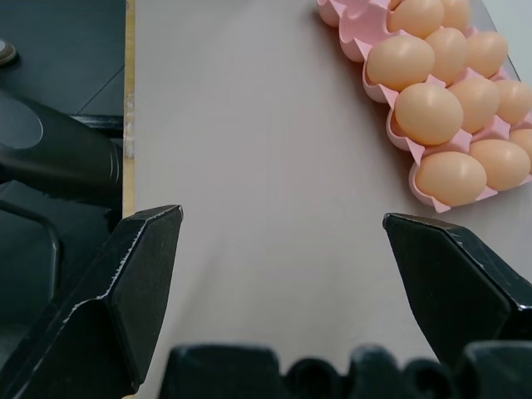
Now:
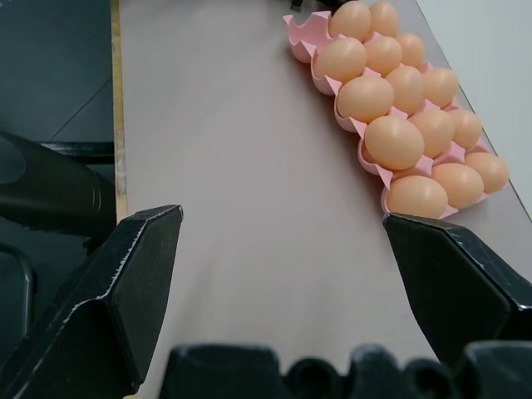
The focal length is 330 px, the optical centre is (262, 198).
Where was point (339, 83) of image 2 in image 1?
[370, 46]
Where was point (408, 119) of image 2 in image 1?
[447, 88]
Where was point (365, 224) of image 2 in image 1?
[390, 204]
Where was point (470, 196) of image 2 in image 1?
[514, 177]
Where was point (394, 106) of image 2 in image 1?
[431, 74]
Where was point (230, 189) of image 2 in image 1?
[244, 160]
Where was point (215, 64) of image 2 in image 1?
[235, 25]
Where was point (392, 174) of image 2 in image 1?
[424, 150]
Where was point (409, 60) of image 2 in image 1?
[452, 21]
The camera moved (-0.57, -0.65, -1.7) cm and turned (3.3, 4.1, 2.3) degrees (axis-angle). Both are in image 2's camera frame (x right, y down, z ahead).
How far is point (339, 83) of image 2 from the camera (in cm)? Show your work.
Same point in image 1: (370, 46)
Lens distortion: small
Without the rotation = (370, 46) rotated by (-3.3, -4.1, -2.3) degrees = (337, 68)
Shift in y = 68 - 83 = -15 px
Pixels from centre = 68 - 198 = -130 px
Depth = (focal length * move down - pixels from centre * move ahead) / shift = (330 * (-0.65) - (-130) * (-1.7)) / (-15) = (-214.5 - 221) / (-15) = -435.5 / (-15) = 29.0 cm
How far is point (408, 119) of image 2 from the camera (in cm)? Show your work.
Same point in image 1: (447, 88)
Lens distortion: small
Without the rotation = (447, 88) rotated by (-3.3, -4.1, -2.3) degrees = (410, 106)
Shift in y = 106 - 119 = -13 px
Pixels from centre = 106 - 198 = -92 px
Depth = (focal length * move down - pixels from centre * move ahead) / shift = (330 * (-0.65) - (-92) * (-1.7)) / (-13) = (-214.5 - 156.4) / (-13) = -370.9 / (-13) = 28.5 cm
